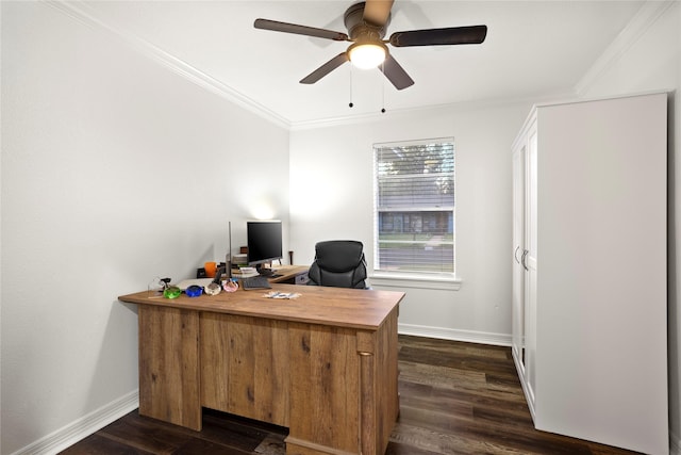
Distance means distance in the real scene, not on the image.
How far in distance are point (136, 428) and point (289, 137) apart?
11.8 feet

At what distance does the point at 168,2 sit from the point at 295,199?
9.09 ft

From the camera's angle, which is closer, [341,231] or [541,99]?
[541,99]

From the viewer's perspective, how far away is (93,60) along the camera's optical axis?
6.88 feet

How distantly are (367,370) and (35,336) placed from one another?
188 cm

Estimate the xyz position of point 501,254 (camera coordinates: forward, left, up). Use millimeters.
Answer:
(3541, -1794, -296)

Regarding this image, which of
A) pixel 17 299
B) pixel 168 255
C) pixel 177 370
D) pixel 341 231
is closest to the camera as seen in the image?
pixel 17 299

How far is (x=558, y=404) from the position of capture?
79.6 inches

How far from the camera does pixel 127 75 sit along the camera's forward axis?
231cm

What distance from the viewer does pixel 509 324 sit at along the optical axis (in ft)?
11.5

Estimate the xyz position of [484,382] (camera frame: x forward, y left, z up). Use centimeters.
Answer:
(270, -122, -131)

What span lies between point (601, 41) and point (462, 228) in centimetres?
201

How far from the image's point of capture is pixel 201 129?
2.98m

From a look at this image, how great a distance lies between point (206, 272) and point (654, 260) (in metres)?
3.18

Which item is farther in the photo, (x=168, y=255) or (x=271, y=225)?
(x=271, y=225)

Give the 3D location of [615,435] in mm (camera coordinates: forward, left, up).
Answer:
(1900, -1643, -1239)

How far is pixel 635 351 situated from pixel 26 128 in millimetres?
3699

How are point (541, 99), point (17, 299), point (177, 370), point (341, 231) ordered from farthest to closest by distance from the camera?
point (341, 231), point (541, 99), point (177, 370), point (17, 299)

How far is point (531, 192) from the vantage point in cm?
228

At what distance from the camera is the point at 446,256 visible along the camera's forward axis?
3.85 meters

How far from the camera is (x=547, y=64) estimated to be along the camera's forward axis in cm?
272

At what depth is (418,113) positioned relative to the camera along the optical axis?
12.5 feet

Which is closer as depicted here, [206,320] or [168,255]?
[206,320]
